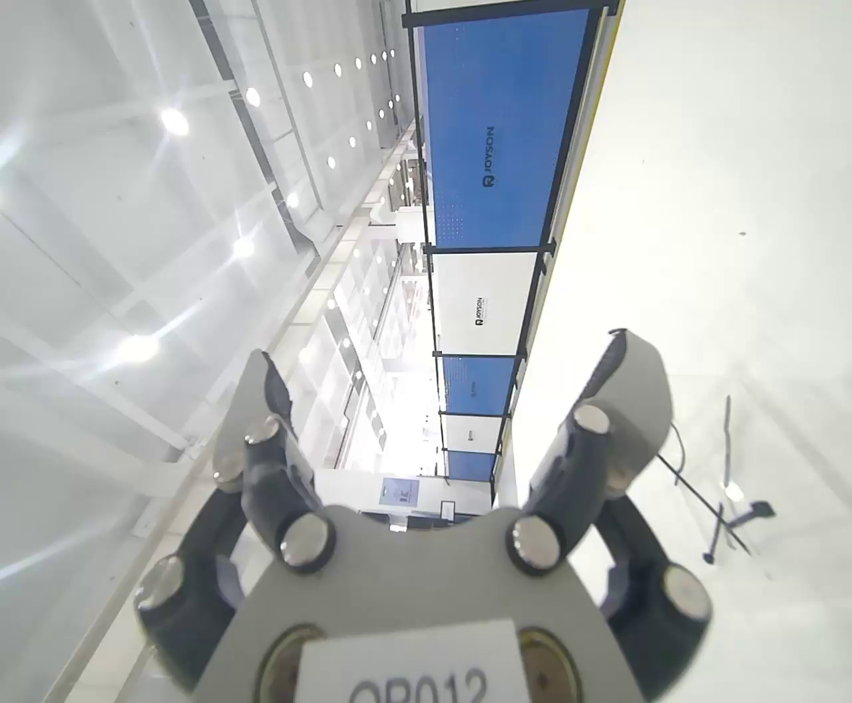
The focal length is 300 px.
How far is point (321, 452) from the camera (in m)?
4.719
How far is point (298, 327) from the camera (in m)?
3.756
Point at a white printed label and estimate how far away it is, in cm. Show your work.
Pixel: (471, 662)
Edges: (301, 661), (520, 661)
Size in the image = 520 - 301 = 219 px
Actual size ≈ 3.2 cm
Distance from the camera = focal length · actual size / size in the image = 300 · 3.2 / 219 = 4.4 cm
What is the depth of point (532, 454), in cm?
65.0
